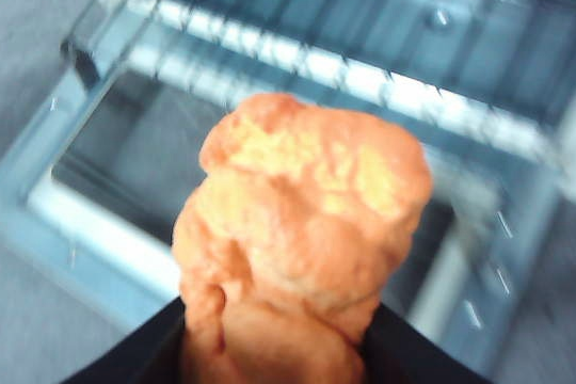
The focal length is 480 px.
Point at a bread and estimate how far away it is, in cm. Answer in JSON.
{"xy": [301, 253], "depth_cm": 8.8}
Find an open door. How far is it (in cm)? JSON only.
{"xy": [83, 241], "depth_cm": 31.4}
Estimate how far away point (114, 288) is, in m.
0.30
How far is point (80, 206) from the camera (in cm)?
32.5
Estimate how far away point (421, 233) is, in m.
0.27
